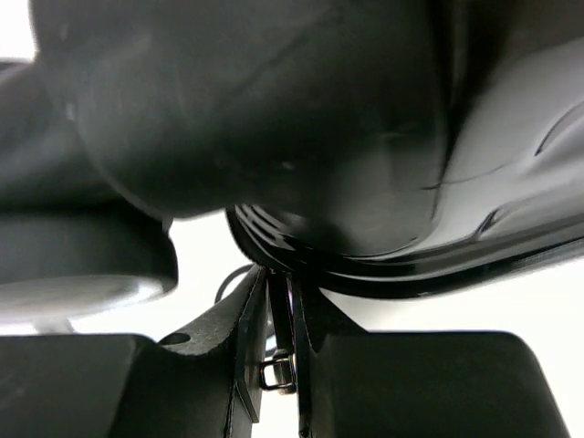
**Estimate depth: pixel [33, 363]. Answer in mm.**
about 32 mm

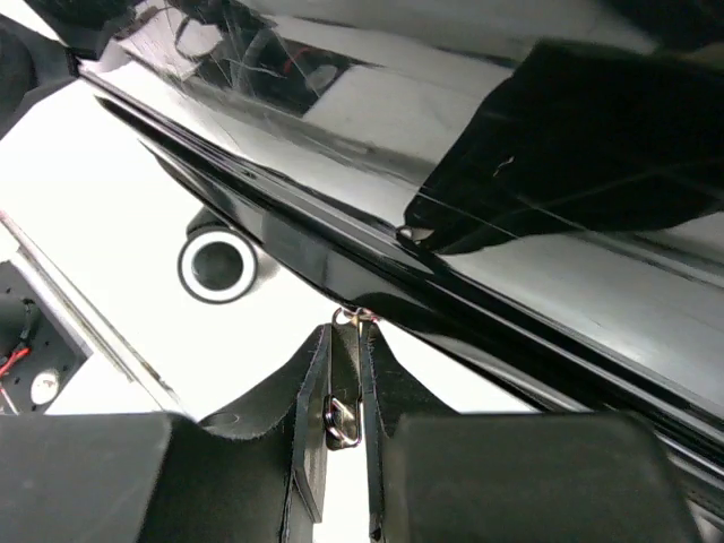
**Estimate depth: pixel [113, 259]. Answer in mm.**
about 408 mm

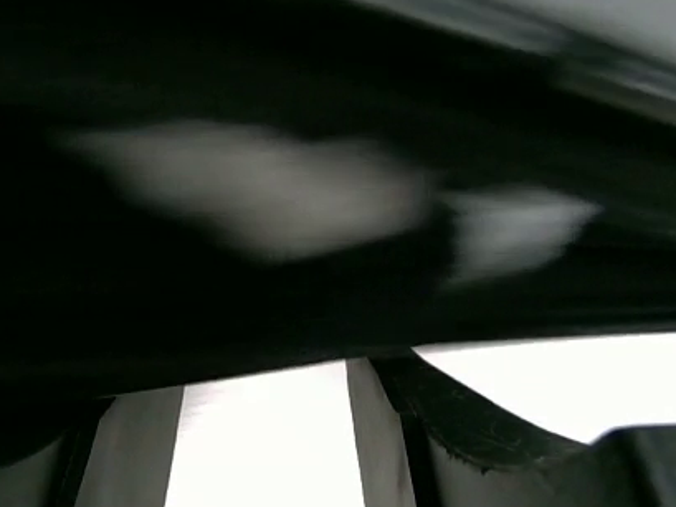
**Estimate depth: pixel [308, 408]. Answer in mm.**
about 184 mm

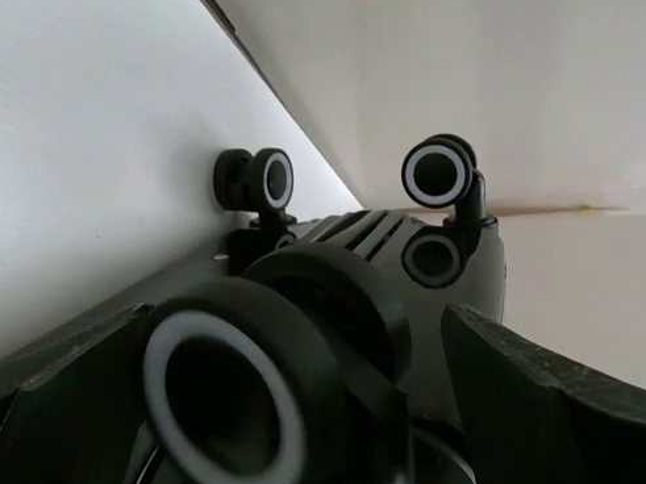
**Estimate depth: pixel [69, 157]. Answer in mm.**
about 280 mm

